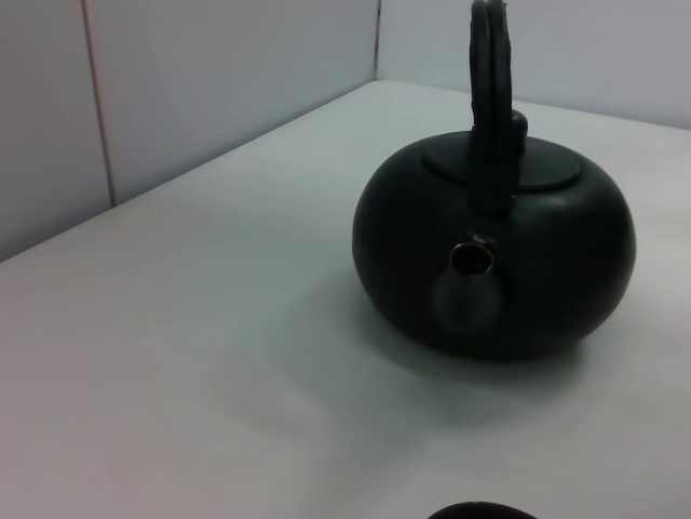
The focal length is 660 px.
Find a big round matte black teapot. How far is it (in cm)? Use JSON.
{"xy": [495, 240], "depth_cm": 26.9}
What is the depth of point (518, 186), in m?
0.279
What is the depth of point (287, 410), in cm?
28.3
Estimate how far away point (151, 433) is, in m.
0.270
